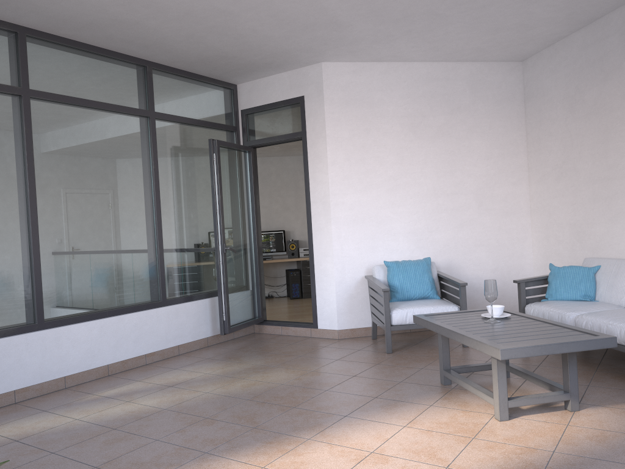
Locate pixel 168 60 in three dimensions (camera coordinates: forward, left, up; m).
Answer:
(5.29, 1.40, 1.70)

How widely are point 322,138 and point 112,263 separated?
2426 mm

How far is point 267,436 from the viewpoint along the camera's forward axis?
3104mm

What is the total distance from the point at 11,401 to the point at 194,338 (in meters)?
1.84

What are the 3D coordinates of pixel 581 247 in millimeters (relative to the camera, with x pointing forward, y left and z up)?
(5275, -2620, -128)

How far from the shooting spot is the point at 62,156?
14.8ft

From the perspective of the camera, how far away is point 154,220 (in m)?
5.27

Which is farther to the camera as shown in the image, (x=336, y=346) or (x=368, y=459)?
(x=336, y=346)

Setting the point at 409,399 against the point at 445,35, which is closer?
the point at 409,399

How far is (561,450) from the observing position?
2.68m

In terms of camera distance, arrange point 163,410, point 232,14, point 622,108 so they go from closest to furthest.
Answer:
point 163,410, point 232,14, point 622,108

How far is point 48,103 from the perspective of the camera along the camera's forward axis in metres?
4.43

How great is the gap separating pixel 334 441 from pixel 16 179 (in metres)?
3.12

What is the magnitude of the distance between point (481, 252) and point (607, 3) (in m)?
2.64

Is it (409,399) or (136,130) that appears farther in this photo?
(136,130)

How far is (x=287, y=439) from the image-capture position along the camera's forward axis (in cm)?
303

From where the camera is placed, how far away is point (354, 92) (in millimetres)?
5708

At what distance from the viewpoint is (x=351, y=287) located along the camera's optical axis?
18.7ft

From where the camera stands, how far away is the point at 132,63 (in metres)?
5.14

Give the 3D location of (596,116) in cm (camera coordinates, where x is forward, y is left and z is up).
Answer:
(496, -260, 108)

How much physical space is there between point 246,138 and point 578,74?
3506 mm

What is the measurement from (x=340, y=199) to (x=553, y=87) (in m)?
2.46

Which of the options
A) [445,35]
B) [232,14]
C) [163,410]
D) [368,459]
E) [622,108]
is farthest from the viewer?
[445,35]
